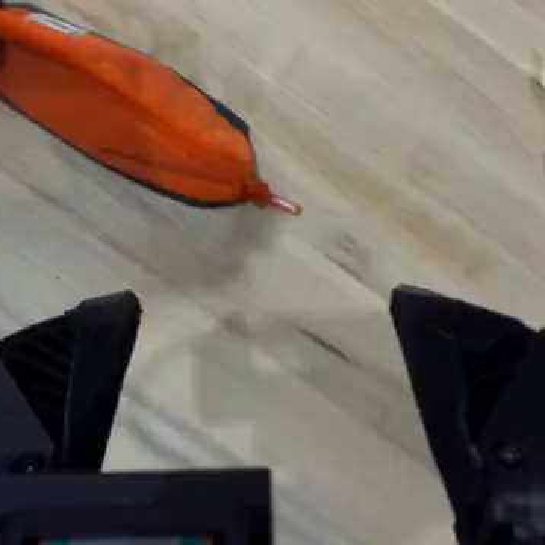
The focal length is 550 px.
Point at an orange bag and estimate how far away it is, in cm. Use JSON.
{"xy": [96, 91], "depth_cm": 35.6}
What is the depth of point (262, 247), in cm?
44.7
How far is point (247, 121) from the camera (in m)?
0.45
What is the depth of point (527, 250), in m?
0.47
